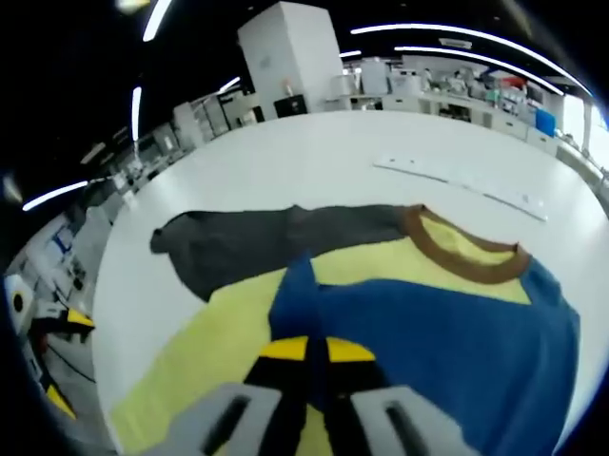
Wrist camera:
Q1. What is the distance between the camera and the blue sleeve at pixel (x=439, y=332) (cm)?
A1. I'd estimate 10.0 centimeters.

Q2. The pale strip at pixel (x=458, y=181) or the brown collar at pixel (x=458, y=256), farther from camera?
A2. The pale strip, I'd say.

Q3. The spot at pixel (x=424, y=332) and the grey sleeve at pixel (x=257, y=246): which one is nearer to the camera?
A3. The spot at pixel (x=424, y=332) is nearer.

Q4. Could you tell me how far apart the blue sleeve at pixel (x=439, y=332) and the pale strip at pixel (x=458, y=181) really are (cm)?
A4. About 23.0 centimeters apart.

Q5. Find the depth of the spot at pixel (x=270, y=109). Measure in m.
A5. 2.531 meters or so.

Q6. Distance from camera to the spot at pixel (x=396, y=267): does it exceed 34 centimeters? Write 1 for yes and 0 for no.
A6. 0

